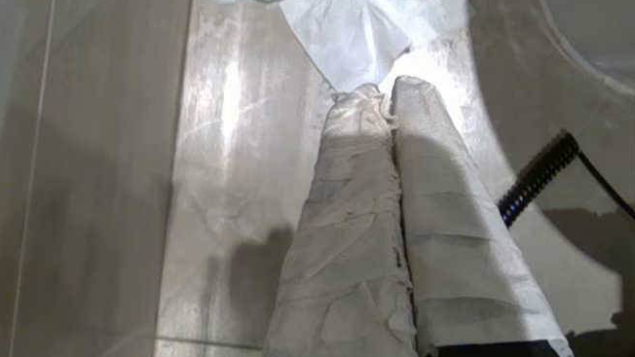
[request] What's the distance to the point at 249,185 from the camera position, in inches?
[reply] The depth is 25.2 inches.
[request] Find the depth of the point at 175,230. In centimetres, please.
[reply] It's about 64.0 centimetres away.
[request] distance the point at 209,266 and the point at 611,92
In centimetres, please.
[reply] Roughly 44.7 centimetres in a straight line.
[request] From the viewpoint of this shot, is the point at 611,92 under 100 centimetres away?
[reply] Yes.
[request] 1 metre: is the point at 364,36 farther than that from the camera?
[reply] No.
